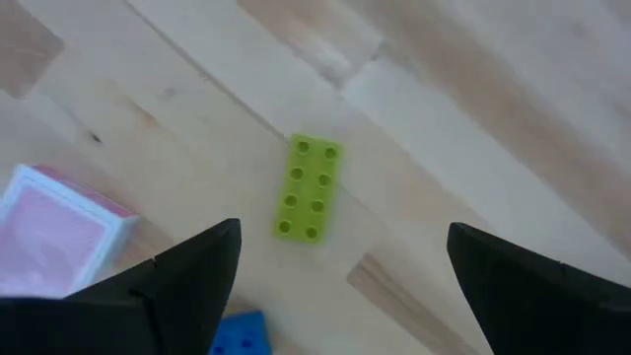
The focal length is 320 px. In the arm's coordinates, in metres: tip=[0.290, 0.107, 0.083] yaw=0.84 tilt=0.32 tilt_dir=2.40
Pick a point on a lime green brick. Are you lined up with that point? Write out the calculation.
Lime green brick: pixel (310, 187)
Going straight down, the gripper lands at: (332, 203)
Offset right in the picture ≈ -0.014 m
Offset up in the picture ≈ 0.009 m
Picture right, in the arm's axes = (cos(yaw), sin(yaw)) = (cos(0.84), sin(0.84)) = (0.667, 0.745)
Picture up, in the arm's axes = (-sin(yaw), cos(yaw)) = (-0.745, 0.667)
Move = offset right × picture right + offset up × picture up = -0.014 × (0.667, 0.745) + 0.009 × (-0.745, 0.667) = (-0.016, -0.004) m
New position = tip + move = (0.290, 0.107) + (-0.016, -0.004) = (0.274, 0.103) m
Length of the move = √((-0.016)² + (-0.004)²) = 0.016 m
Lined up (within 0.02 m)? 0.016 < 0.02, so yes
